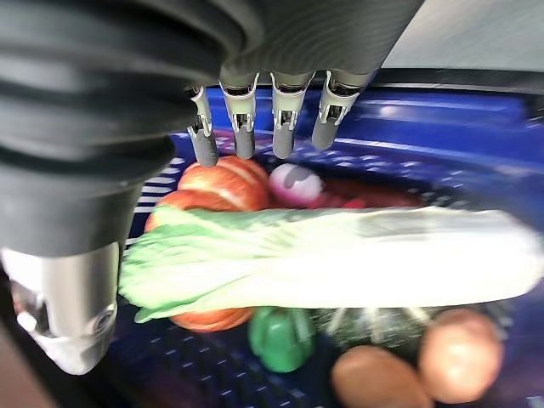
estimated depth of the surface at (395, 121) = 18 cm.
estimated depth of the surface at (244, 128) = 15 cm.
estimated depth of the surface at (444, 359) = 26 cm.
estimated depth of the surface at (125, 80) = 4 cm.
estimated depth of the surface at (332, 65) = 8 cm.
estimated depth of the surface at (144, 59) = 4 cm.
